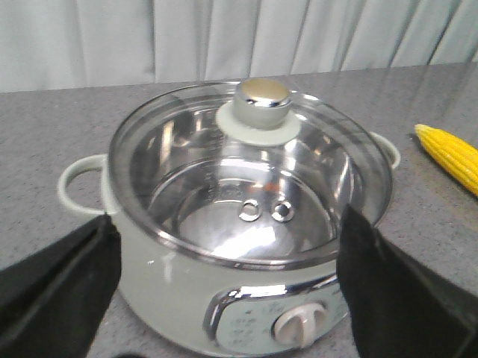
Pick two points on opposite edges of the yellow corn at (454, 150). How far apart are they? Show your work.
Physical size ~ 5.0 cm
Opposite edges: (441, 166), (463, 140)
Apparent size = sqrt((463 - 441)**2 + (166 - 140)**2) = 34 px
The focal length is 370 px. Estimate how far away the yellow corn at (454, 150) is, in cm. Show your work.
Depth = focal length * physical size / apparent size = 370 * 5.0 / 34 = 54.4 cm
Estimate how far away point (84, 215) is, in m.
0.266
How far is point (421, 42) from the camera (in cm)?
84.9
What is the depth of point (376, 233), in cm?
9.5
